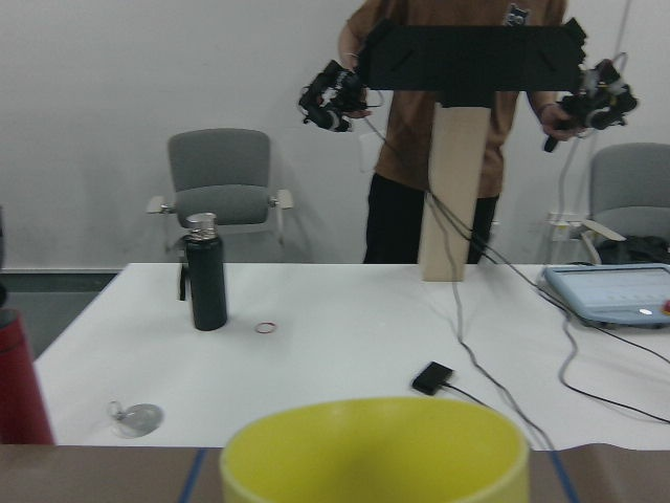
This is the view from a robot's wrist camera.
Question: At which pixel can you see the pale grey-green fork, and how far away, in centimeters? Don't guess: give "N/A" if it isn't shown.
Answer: N/A

Question: Find a black bottle and give the pixel. Don't guess: give "N/A" if it isn't shown.
Answer: (207, 272)

Question: Which lies at a shorter distance from the camera: the point at (250, 268) or the point at (273, 319)?
Answer: The point at (273, 319).

